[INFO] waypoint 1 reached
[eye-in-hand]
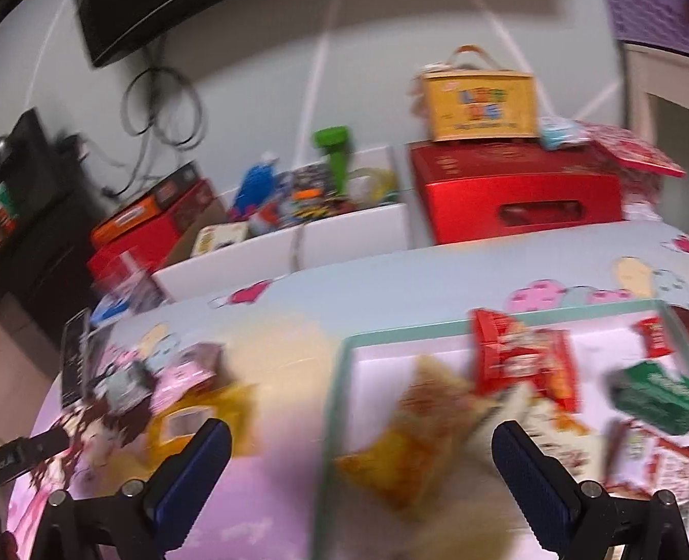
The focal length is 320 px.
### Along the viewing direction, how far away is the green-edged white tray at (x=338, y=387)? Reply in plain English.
The camera is 21.6 cm from the green-edged white tray at (x=338, y=387).

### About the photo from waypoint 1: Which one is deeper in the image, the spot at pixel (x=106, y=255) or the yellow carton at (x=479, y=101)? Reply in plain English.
Probably the spot at pixel (x=106, y=255).

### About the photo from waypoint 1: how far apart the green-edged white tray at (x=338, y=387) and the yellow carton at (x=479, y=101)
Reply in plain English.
About 52.0 cm apart.

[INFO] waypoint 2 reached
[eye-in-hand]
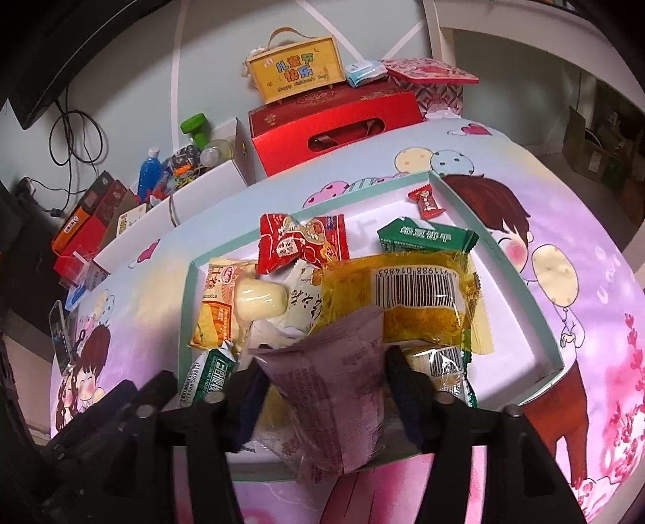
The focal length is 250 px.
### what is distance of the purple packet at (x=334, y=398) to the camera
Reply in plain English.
9.4 cm.

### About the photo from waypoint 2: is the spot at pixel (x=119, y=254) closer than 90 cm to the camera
Yes

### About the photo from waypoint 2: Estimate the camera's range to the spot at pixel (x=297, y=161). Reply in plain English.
That's 40.6 cm.

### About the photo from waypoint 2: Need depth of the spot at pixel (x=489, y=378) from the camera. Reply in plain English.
About 14.3 cm from the camera.

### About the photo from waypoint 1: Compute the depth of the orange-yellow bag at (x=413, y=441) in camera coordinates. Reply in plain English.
Estimated at 15.3 cm.

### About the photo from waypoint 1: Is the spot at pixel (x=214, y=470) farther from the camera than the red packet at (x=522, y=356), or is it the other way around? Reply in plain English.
The red packet at (x=522, y=356) is more distant.

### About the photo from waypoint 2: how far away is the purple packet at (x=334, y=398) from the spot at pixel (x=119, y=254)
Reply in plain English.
Close to 54.8 cm.

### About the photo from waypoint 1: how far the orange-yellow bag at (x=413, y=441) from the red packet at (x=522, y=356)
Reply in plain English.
Looks like 8.5 cm.

